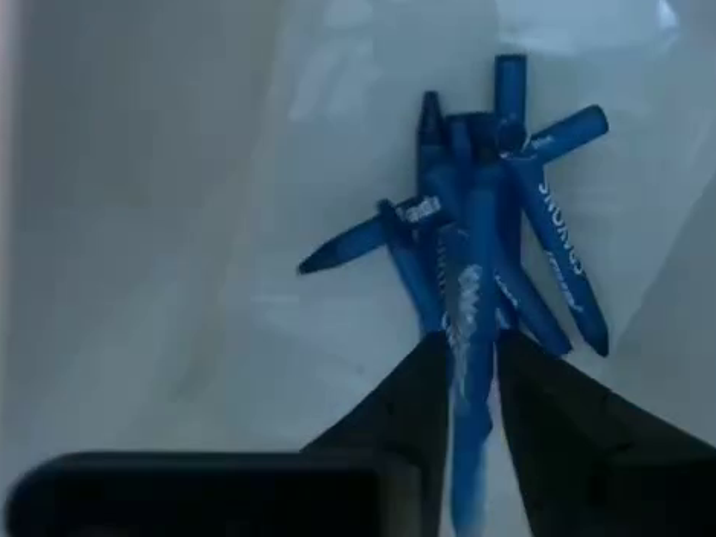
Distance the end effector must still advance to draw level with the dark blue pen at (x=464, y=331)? Something like 0.7 centimetres.
